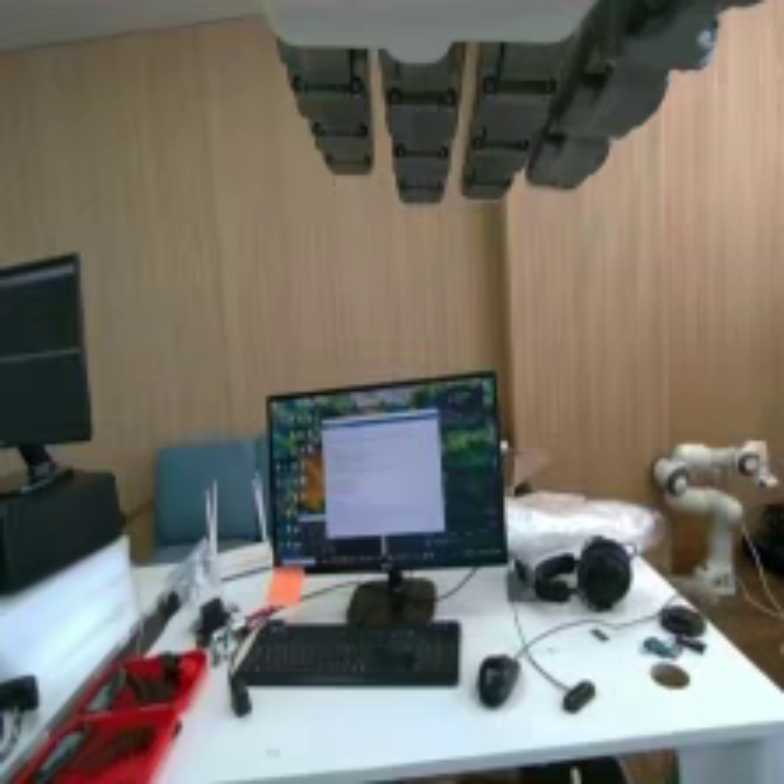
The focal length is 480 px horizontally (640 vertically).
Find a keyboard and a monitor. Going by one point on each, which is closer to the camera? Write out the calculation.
Keyboard: pixel (313, 656), depth ≈ 95.2 cm
Monitor: pixel (393, 481), depth ≈ 108.4 cm
Depths: 95.2 < 108.4
Closer to the camera: keyboard
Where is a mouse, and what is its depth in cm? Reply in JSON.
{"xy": [498, 677], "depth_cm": 81.5}
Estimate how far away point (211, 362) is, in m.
2.734
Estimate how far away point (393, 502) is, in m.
1.082
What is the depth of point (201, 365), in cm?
273.4
